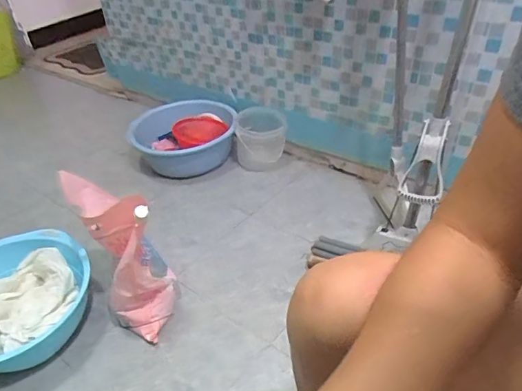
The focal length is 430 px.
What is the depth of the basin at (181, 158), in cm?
142.5
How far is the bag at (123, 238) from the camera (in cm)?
89.1
